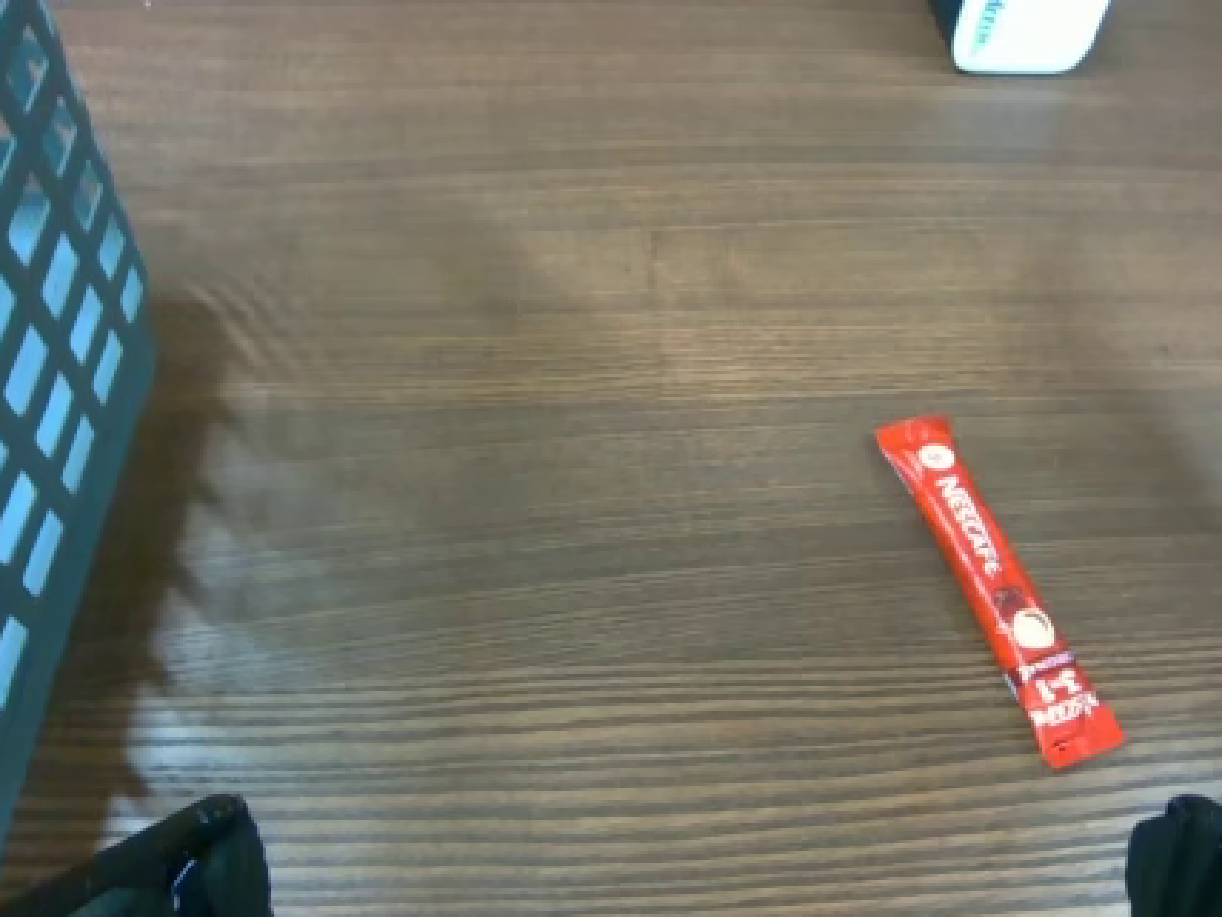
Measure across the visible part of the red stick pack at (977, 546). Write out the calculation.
Actual size ≈ 15.3 cm
Edge pixels: (912, 421), (1089, 757)
Apparent size = √((1089 − 912)² + (757 − 421)²) = 380 px
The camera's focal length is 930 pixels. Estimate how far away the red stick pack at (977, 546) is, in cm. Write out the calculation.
Distance = focal length × actual size ÷ apparent size = 930 × 15.3 ÷ 380 = 37.4 cm
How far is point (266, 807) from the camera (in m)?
0.304
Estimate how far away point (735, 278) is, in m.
0.443
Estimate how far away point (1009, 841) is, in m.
0.329
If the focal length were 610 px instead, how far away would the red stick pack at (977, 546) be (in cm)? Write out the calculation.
Distance = focal length × actual size ÷ apparent size = 610 × 15.3 ÷ 380 = 24.6 cm
